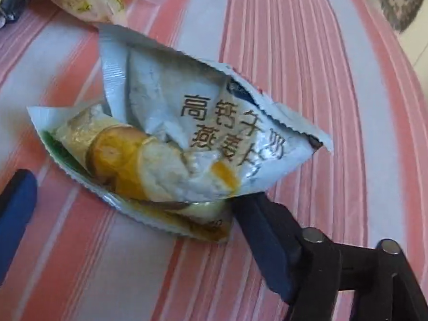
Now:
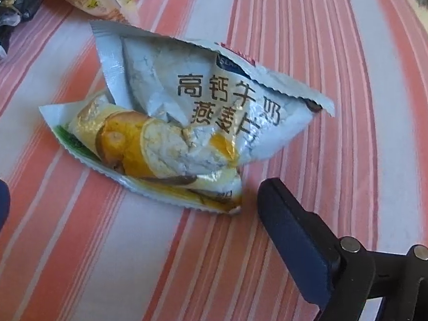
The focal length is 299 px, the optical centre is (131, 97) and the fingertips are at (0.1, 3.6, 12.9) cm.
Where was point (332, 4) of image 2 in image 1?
[323, 30]
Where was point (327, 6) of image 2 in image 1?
[318, 32]
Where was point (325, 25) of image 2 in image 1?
[316, 51]
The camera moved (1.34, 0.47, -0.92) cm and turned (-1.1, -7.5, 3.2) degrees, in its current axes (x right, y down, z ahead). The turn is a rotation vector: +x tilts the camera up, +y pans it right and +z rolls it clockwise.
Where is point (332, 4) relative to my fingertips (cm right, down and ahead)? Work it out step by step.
Match in image 1: (323, 30)
Lens distortion: too large to triangulate
Depth by eye: about 15.3 cm
Right of the camera: about 12.9 cm
Down from the camera: about -6.0 cm
From the fingertips = (right, down, depth) - fingertips = (12.9, -6.0, 15.3) - (0.1, 3.6, 12.9) = (12.8, -9.6, 2.4) cm
Between the fingers? no
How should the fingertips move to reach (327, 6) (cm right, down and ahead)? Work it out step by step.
Match in image 1: (318, 32)
Lens distortion: too large to triangulate
Depth by eye: about 15.3 cm
Right of the camera: about 12.5 cm
Down from the camera: about -5.8 cm
From the fingertips = (right, down, depth) - fingertips = (12.5, -5.8, 15.3) - (0.1, 3.6, 12.9) = (12.4, -9.4, 2.4) cm
Between the fingers? no
